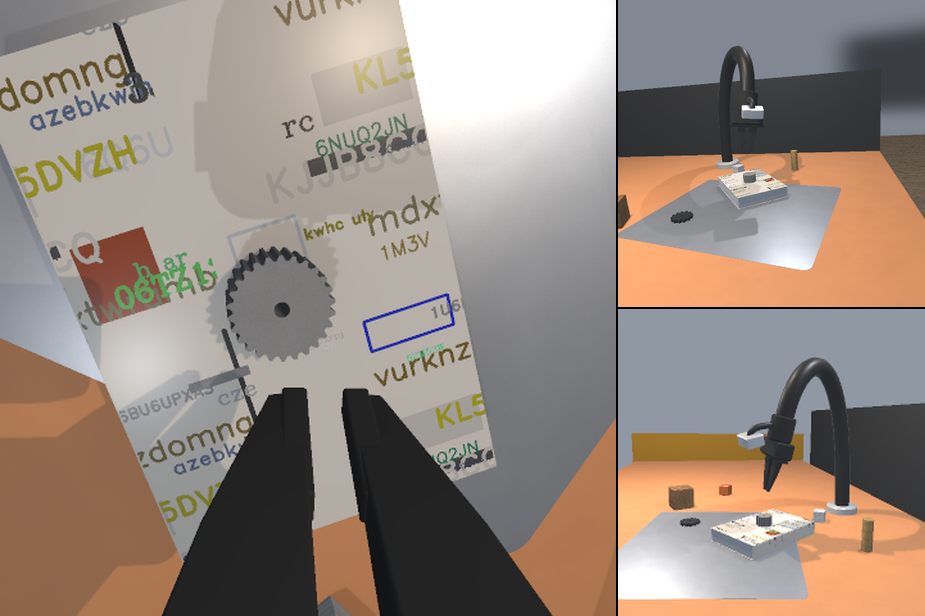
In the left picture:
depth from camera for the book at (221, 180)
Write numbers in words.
eighteen centimetres
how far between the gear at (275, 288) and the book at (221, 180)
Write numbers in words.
four centimetres
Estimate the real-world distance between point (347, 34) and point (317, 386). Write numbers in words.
thirteen centimetres
